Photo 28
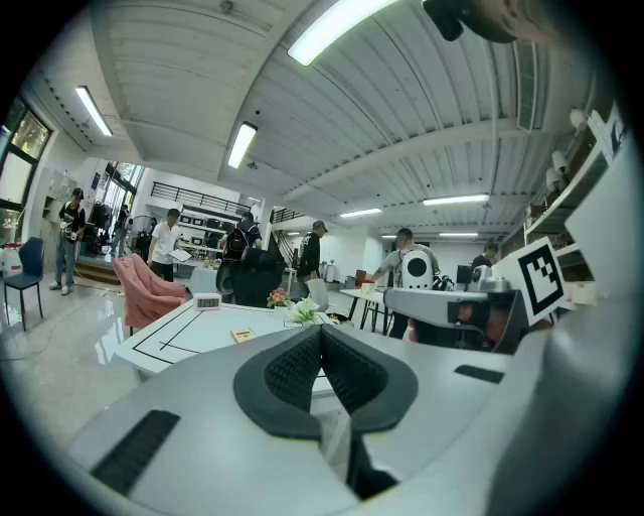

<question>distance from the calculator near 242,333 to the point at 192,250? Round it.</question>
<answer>around 3.3 m</answer>
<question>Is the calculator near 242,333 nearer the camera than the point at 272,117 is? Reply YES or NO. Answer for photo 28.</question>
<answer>YES</answer>
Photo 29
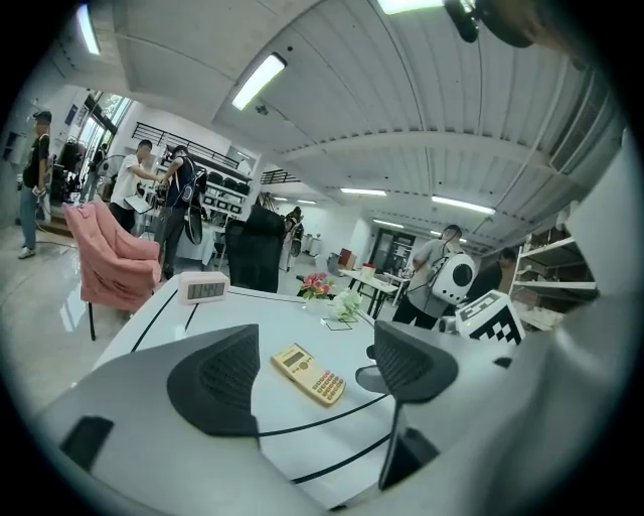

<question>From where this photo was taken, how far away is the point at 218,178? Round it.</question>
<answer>around 2.5 m</answer>
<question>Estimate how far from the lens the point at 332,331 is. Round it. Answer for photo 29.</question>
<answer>around 0.5 m</answer>
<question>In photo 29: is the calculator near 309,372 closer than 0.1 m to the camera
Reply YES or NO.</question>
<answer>NO</answer>
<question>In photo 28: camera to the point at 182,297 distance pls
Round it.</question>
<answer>around 1.3 m</answer>
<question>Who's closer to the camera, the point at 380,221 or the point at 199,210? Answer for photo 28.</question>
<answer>the point at 199,210</answer>
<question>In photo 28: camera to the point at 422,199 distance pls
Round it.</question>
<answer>around 3.3 m</answer>
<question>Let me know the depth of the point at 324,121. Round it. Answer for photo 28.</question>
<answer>around 1.7 m</answer>
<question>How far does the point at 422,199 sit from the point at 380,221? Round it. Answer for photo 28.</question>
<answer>around 1.8 m</answer>
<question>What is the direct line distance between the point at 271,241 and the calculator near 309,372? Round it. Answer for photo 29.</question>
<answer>around 0.9 m</answer>
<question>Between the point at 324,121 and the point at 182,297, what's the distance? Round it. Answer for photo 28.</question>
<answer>around 2.8 m</answer>
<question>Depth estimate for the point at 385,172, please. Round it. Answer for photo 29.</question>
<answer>around 3.0 m</answer>
